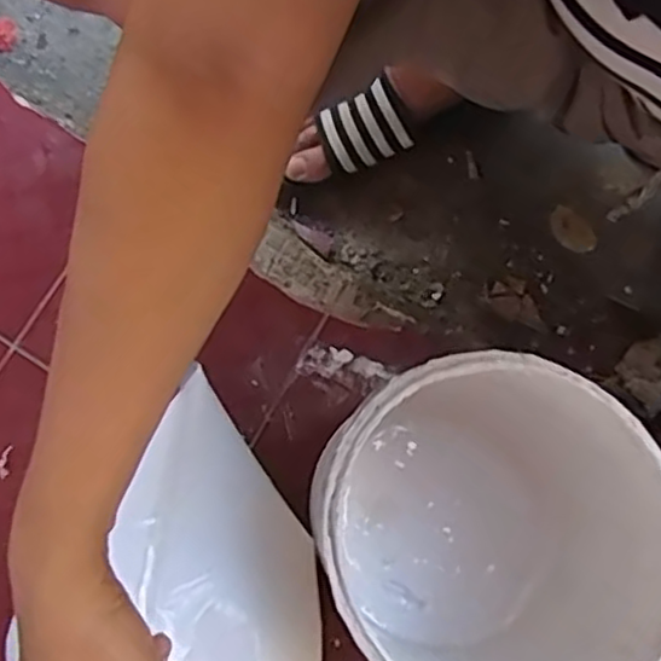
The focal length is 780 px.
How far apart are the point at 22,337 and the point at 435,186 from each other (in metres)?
0.380

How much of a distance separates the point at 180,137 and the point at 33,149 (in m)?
0.377

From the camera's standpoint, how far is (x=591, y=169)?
696mm

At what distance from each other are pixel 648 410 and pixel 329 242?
28.8 cm

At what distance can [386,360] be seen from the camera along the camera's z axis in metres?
0.637

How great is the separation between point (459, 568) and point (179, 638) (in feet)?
0.708

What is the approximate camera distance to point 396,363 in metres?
0.637

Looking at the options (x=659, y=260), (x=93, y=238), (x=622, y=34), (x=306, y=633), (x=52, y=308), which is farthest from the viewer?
(x=659, y=260)

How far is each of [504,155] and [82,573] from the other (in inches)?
20.00

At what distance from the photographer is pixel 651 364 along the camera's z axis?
0.691 metres

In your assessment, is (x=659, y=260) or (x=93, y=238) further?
(x=659, y=260)

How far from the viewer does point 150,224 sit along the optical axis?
0.324 meters

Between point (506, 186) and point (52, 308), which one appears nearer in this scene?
point (52, 308)

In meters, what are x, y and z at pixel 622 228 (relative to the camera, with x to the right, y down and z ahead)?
(0.244, -0.091, 0.698)

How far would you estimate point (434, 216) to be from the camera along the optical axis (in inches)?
27.63

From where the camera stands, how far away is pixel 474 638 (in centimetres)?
60.1

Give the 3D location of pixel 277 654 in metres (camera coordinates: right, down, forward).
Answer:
(-0.038, 0.205, 0.538)

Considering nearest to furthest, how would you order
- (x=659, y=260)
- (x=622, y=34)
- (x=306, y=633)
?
1. (x=622, y=34)
2. (x=306, y=633)
3. (x=659, y=260)

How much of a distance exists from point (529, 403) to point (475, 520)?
0.098 m

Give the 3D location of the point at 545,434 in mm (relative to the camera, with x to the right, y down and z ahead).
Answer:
(160, 74, 643)

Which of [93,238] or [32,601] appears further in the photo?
[32,601]

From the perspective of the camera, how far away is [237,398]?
61.5 centimetres

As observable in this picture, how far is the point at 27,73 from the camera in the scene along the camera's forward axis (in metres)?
0.677
